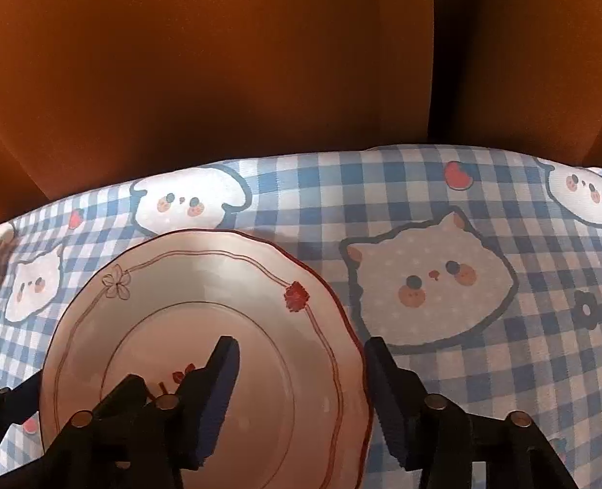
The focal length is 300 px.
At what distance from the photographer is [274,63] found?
6.47 inches

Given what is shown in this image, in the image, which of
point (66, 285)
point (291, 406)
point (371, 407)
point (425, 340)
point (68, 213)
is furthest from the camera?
point (68, 213)

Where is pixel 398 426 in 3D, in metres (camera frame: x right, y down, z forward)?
(0.028, 0.050, 0.069)

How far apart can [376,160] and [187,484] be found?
8.81 inches

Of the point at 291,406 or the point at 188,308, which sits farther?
the point at 188,308

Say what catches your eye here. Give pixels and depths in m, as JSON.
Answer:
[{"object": "orange curtain", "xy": [205, 81], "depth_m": 0.176}]

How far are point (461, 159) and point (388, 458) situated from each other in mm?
196

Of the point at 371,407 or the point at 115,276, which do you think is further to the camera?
the point at 115,276

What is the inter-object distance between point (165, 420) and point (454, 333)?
0.14 metres

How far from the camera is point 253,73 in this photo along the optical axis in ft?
0.56

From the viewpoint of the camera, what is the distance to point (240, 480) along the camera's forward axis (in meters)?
0.10

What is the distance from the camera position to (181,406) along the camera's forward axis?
7.0 centimetres

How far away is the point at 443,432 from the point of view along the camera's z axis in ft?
0.19

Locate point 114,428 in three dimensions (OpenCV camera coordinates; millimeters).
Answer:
(-53, 51, 60)

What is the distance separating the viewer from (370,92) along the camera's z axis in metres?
0.18

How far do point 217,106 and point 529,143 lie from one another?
0.25m

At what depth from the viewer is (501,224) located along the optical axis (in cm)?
17.2

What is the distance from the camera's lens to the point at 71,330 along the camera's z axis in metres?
0.13
